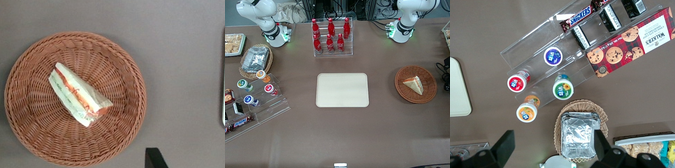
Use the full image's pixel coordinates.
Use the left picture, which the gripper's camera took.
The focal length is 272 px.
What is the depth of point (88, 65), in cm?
58.9
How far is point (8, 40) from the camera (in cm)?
58.9
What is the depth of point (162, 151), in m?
0.648
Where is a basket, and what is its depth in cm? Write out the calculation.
Position in the image: (29, 114)
Opposite edges: (4, 99), (146, 99)
Size in the image = 146 − 4 = 142 px
Physical size ≈ 29.2 cm
Distance from the camera = focal length × physical size / size in the image = 272 × 29.2 / 142 = 55.9 cm
